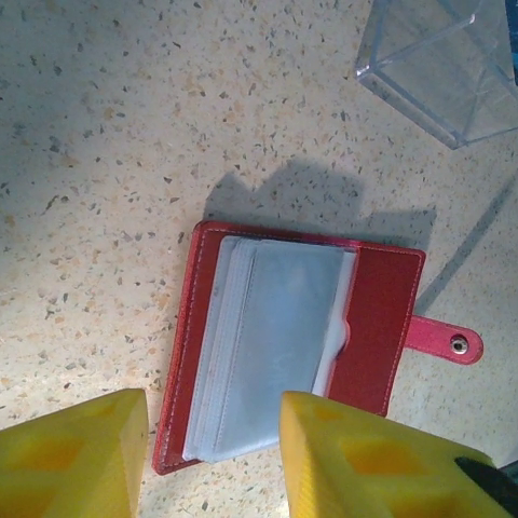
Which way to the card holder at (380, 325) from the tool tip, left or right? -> right
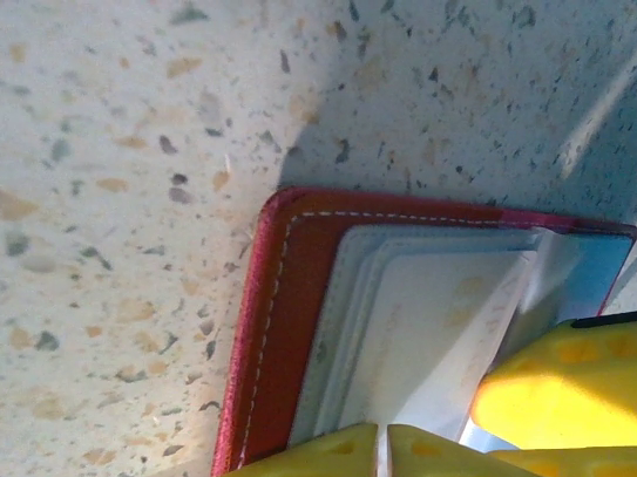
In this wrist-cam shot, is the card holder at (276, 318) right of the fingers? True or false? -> false
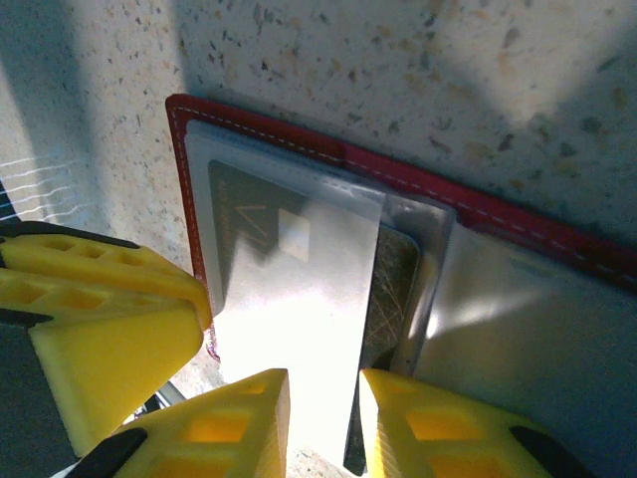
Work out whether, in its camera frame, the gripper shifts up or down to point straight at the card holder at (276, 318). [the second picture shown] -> up
